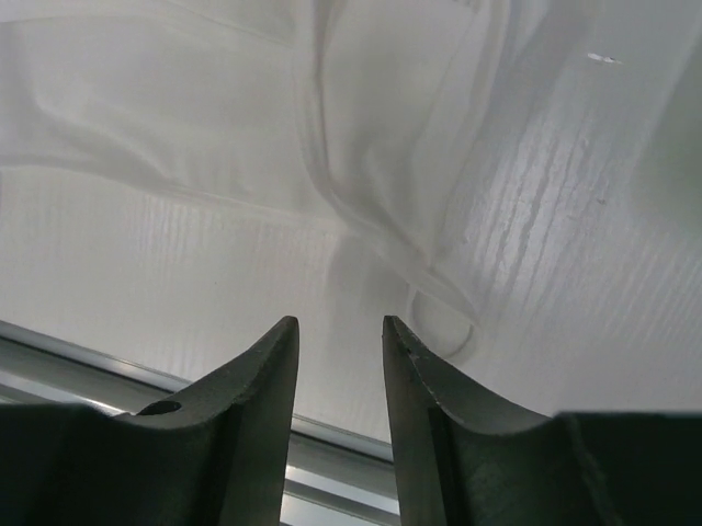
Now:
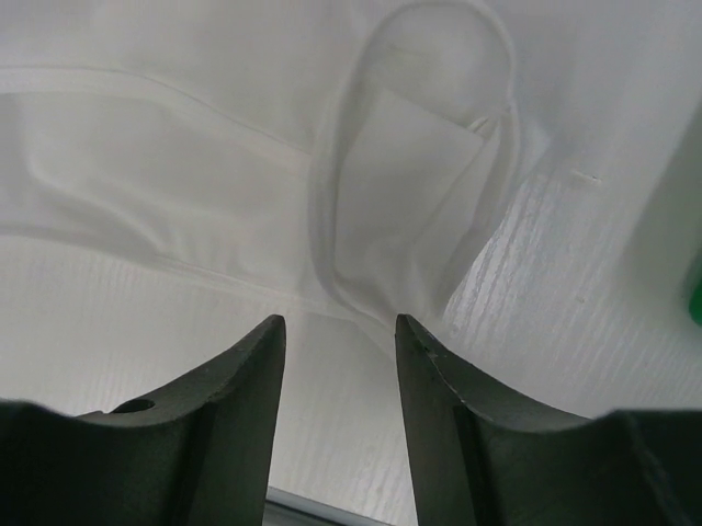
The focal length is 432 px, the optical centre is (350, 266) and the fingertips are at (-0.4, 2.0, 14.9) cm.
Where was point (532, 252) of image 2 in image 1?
[544, 150]
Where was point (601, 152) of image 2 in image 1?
[620, 28]
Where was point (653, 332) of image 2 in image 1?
[683, 239]
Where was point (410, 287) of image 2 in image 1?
[412, 197]
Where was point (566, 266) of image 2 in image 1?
[583, 164]
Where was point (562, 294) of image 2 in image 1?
[579, 196]
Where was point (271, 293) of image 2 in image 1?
[273, 212]
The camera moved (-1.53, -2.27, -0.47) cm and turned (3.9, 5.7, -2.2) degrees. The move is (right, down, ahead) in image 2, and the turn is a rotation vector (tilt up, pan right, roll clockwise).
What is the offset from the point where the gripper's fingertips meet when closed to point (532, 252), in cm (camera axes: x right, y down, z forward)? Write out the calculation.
In image 1: (544, 150)
Lens distortion: small
Corrected for the turn = (544, 150) rotated by (-3.9, -5.7, 2.2) degrees = (495, 191)
Disparity in y = 191 - 252 = -61 px
Pixels from centre = 191 - 266 = -75 px
Depth = (focal length · move down - pixels from centre · move ahead) / disparity = (432 · (-2.27) - (-75) · (-0.47)) / (-61) = (-980.64 - 35.25) / (-61) = -1015.89 / (-61) = 16.7 cm
Right of the camera = (x - centre x) · depth / focal length = (532 - 350) · 16.7 / 432 = 7.0 cm
Down from the camera = (y - centre y) · depth / focal length = (252 - 266) · 16.7 / 432 = -0.5 cm
Offset = (right, down, depth) - fingertips = (7.0, -0.5, 16.7) - (-0.4, 2.0, 14.9) = (7.4, -2.5, 1.8) cm
Would the fingertips close on that exact spot? no
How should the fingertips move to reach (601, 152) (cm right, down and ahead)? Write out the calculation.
In image 1: (620, 28)
Lens distortion: small
Corrected for the turn = (620, 28) rotated by (-3.9, -5.7, 2.2) degrees = (564, 85)
Disparity in y = 85 - 152 = -67 px
Pixels from centre = 85 - 266 = -181 px
Depth = (focal length · move down - pixels from centre · move ahead) / disparity = (432 · (-2.27) - (-181) · (-0.47)) / (-67) = (-980.64 - 85.07) / (-67) = -1065.71 / (-67) = 15.9 cm
Right of the camera = (x - centre x) · depth / focal length = (601 - 350) · 15.9 / 432 = 9.2 cm
Down from the camera = (y - centre y) · depth / focal length = (152 - 266) · 15.9 / 432 = -4.2 cm
Offset = (right, down, depth) - fingertips = (9.2, -4.2, 15.9) - (-0.4, 2.0, 14.9) = (9.6, -6.2, 1.0) cm
Would the fingertips close on that exact spot? no
